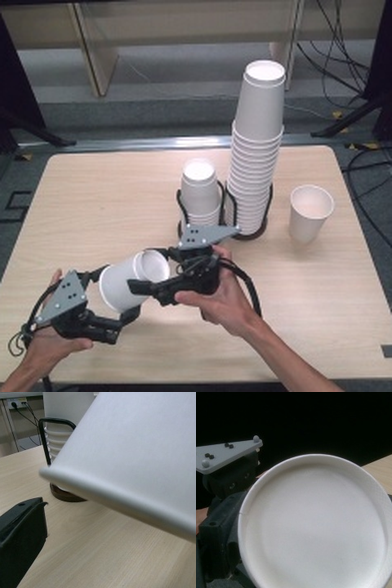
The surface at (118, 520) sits 0.252 m from the camera.
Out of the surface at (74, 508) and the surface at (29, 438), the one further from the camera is the surface at (29, 438).
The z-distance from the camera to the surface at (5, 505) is 0.300 m.
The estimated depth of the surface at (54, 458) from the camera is 0.278 m.
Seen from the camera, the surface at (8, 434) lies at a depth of 1.407 m.
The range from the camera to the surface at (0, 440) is 1.403 m.
